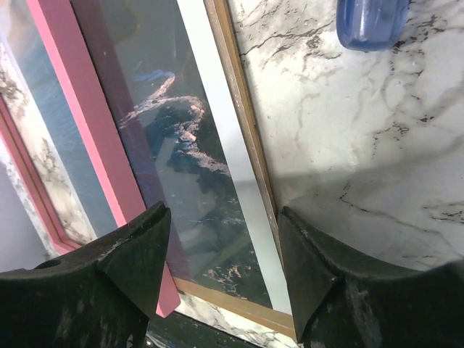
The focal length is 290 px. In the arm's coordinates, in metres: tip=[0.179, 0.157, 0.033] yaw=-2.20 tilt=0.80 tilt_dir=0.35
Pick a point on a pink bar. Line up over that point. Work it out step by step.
Pink bar: at (54, 16)
Spot straight below the gripper: (244, 199)
Gap right in the image ≈ -0.146 m
Gap up in the image ≈ 0.098 m
Image right, in the arm's axes = (cos(yaw), sin(yaw)) = (cos(-2.20), sin(-2.20)) = (-0.589, -0.808)
Image up, in the arm's axes = (-sin(yaw), cos(yaw)) = (0.808, -0.589)
Move = gap right × image right + gap up × image up = -0.146 × (-0.589, -0.808) + 0.098 × (0.808, -0.589) = (0.165, 0.060) m
New position = tip + move = (0.179, 0.157) + (0.165, 0.060) = (0.344, 0.217) m
Distance to move = √(0.165² + 0.060²) = 0.176 m
Already lined up (within 0.02 m)? 0.176 ≥ 0.02, so no
